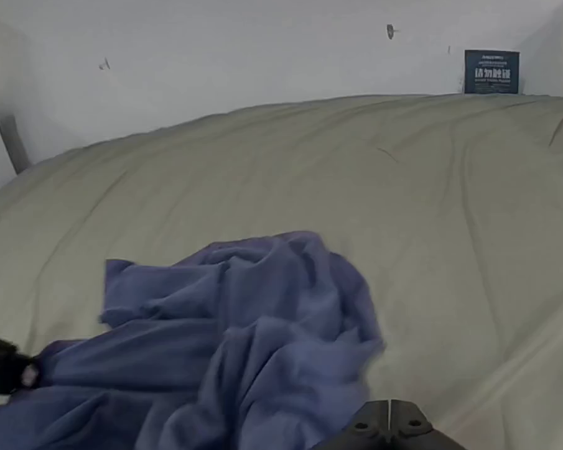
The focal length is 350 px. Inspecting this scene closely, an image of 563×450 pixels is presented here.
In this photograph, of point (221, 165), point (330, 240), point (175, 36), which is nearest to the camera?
point (330, 240)

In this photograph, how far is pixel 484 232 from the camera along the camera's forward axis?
34.0 cm

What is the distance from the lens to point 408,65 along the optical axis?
0.955 meters

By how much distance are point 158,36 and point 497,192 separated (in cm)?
114.0

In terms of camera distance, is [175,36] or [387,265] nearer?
[387,265]

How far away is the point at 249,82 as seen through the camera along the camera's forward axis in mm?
1087

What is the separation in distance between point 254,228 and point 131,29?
104.5 cm

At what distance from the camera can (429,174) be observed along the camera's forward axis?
471mm

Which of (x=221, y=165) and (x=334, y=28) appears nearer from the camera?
(x=221, y=165)

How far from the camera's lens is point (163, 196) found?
1.989 ft

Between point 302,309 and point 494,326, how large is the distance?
0.532 feet

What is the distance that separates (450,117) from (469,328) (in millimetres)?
561

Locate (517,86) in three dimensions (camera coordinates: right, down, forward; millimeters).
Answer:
(703, -464, 884)

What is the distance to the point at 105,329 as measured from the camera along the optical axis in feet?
1.187

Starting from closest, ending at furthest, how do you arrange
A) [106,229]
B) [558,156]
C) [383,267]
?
[383,267] < [558,156] < [106,229]

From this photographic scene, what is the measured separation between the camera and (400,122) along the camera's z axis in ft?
2.239

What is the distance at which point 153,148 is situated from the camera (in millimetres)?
897

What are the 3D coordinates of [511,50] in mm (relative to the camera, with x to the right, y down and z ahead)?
(651, -562, 836)

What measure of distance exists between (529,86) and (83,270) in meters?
1.231

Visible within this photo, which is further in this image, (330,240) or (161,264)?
(161,264)

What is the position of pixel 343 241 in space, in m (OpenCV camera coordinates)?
(0.068, 0.018, 0.387)

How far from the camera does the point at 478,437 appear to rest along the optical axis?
0.180 metres

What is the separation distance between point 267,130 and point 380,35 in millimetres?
482
